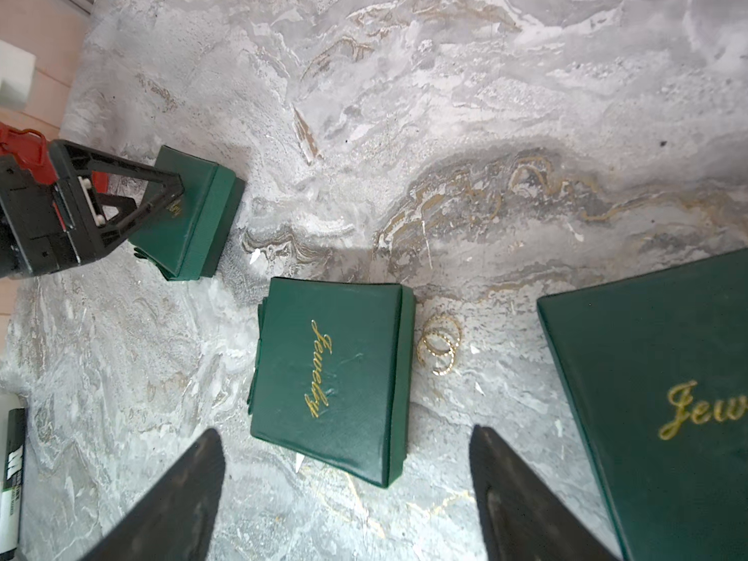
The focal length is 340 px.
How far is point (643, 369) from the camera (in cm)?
11.5
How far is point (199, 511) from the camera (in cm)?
8.0
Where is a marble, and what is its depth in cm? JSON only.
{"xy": [500, 129], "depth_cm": 18.9}
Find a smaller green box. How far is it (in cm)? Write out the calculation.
Pixel: (182, 237)
Opposite edges: (165, 277), (205, 160)
Span in pixels = √((205 - 165)² + (277 - 160)²) = 124 px
True span ≈ 9.0 cm
Depth = focal length · true span / span in pixels = 340 · 9.0 / 124 = 24.7 cm
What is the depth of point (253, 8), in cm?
32.8
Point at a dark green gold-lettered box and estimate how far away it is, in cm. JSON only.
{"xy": [328, 398], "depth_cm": 17.3}
